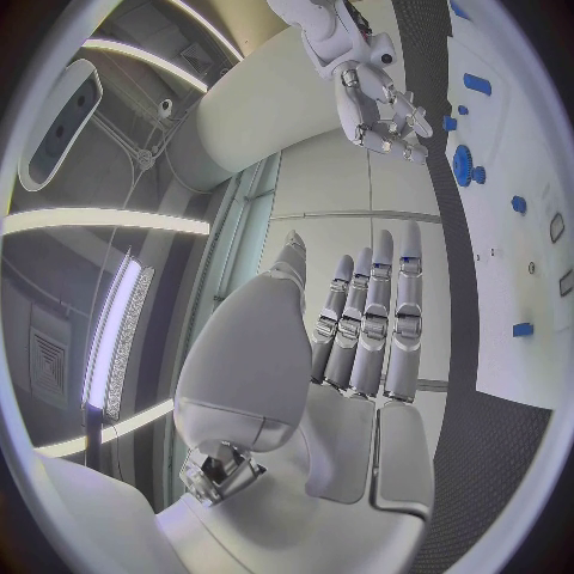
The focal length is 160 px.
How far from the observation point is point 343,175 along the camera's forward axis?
47.66 inches

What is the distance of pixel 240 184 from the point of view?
202.1cm

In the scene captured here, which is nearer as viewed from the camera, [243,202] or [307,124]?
[307,124]

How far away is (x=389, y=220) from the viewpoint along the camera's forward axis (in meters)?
0.996

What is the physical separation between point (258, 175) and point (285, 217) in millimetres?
1148

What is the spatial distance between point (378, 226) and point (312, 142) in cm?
101.9

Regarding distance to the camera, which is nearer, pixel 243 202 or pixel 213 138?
pixel 213 138

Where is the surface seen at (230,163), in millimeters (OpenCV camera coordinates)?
(-633, -1067, 1469)

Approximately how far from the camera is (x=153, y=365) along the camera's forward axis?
1522 millimetres

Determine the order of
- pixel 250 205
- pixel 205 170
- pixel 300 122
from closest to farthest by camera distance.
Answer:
pixel 300 122 < pixel 205 170 < pixel 250 205

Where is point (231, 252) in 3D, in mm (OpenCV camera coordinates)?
(-791, -387, 2098)

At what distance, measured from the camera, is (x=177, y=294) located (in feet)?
6.067

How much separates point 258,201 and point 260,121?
1.009m

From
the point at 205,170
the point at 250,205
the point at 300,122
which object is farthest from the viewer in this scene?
the point at 250,205

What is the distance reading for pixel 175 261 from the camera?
1.846 m

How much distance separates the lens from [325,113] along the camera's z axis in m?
0.964

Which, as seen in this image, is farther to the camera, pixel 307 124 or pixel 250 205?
pixel 250 205

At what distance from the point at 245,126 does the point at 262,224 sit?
0.960m

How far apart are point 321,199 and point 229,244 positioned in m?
1.405

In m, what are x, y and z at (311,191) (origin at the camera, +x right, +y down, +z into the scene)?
(0.191, -0.680, 1.326)

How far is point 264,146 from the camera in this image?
128.6 cm

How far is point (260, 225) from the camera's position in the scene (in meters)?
1.956

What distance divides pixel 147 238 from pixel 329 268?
6.652 ft
